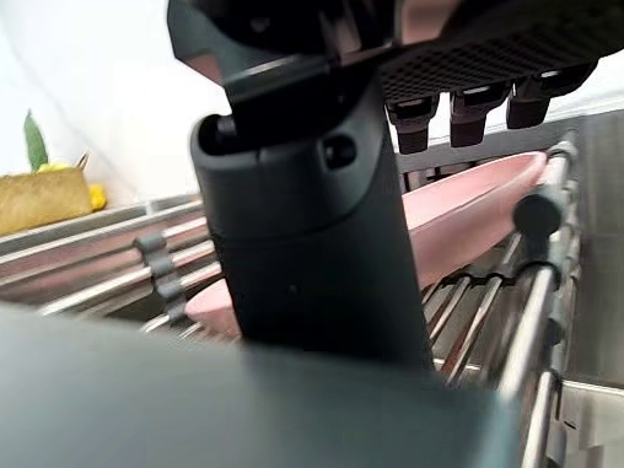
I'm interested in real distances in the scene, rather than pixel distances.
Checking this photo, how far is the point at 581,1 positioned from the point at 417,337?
52 millimetres

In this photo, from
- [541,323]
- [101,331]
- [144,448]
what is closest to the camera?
[144,448]

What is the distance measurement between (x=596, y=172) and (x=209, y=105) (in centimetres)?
45.5

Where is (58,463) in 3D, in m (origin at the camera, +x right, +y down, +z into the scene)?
(-0.028, 0.025, 0.039)

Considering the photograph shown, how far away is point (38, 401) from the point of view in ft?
0.157

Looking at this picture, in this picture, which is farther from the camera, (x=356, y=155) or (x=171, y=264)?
(x=171, y=264)

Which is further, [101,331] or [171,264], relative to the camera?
[171,264]

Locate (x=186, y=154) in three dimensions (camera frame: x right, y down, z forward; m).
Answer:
(-0.189, -0.119, 0.564)

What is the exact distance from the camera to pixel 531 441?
2.65 inches

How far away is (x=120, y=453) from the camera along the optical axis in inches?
1.56

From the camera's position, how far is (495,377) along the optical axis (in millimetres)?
78

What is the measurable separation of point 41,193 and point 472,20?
0.612 meters

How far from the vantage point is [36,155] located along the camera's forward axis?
67.9 cm

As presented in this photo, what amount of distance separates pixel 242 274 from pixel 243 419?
0.021 m

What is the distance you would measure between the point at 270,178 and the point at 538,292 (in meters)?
0.091

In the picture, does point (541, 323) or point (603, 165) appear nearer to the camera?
point (541, 323)

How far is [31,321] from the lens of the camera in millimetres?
67

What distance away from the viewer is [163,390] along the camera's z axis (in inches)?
1.90

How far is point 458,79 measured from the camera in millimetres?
73

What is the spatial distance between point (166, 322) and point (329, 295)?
0.181m

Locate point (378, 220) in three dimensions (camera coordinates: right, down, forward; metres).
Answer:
(0.010, -0.002, 0.056)

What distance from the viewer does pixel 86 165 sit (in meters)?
0.658

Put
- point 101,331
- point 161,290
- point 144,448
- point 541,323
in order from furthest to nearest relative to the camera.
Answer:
point 161,290 > point 541,323 > point 101,331 > point 144,448
